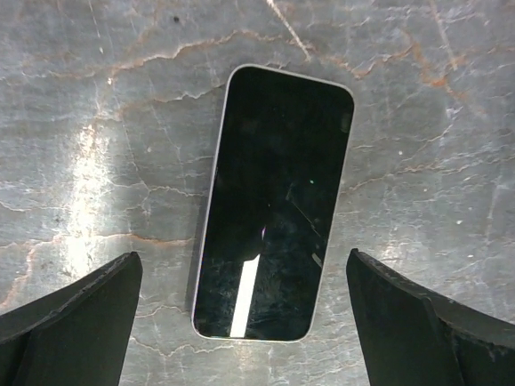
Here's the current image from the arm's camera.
### Please check if the phone at (288,110)'s width goes beyond 2 inches.
Yes

### Give me the depth of the phone at (288,110). Answer in inches. Use a full sentence.
From the viewpoint of this photo, the phone at (288,110) is 8.1 inches away.

### Need the phone at (288,110)'s length. Answer in inches. Use a full sentence.
The actual length of the phone at (288,110) is close to 5.9 inches.

